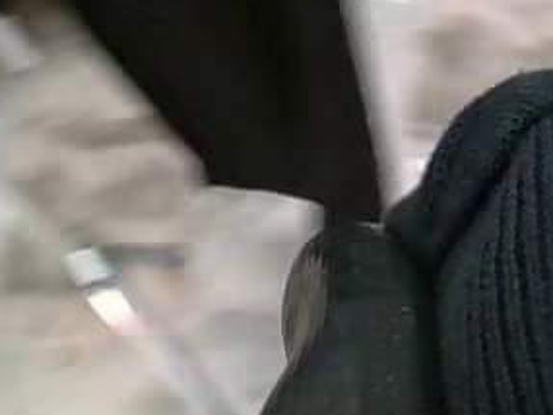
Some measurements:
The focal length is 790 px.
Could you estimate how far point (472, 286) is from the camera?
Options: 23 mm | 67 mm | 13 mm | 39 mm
67 mm
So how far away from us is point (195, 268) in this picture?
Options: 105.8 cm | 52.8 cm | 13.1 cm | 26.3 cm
105.8 cm
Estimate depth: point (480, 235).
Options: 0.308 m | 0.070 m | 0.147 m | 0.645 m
0.070 m
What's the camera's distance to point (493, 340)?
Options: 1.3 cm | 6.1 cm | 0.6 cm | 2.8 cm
6.1 cm
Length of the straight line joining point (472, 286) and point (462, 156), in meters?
0.016 m
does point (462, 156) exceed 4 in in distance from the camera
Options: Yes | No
No
